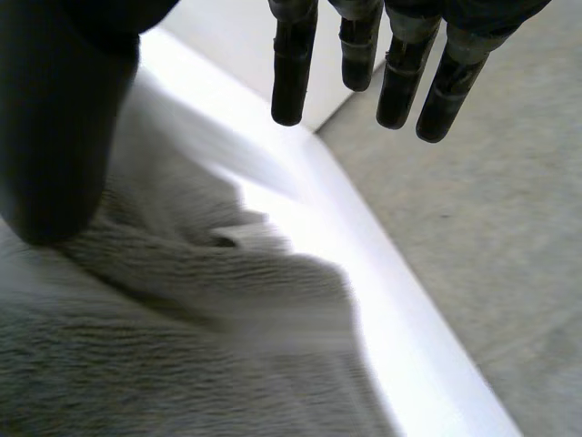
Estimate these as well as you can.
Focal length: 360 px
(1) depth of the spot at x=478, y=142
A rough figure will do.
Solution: 0.60 metres
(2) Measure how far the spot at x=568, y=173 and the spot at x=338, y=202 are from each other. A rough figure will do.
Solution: 0.33 metres
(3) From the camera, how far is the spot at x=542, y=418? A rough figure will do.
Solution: 0.45 metres
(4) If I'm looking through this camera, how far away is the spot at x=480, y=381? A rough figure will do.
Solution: 0.49 metres
